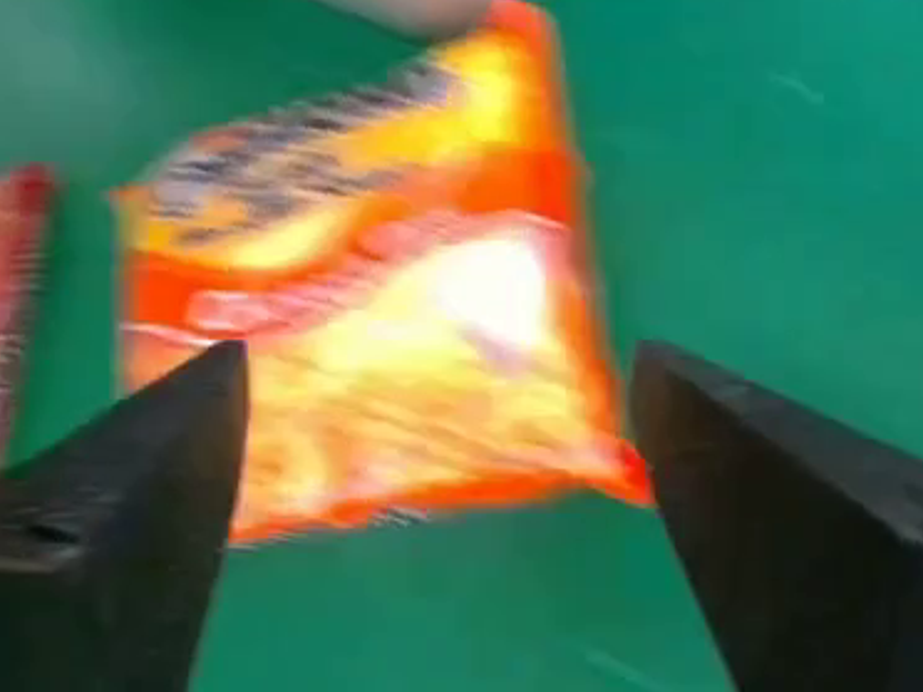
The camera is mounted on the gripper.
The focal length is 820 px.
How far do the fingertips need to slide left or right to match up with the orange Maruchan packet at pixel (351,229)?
18 millimeters to the left
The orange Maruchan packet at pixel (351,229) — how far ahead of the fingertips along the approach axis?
78 millimeters
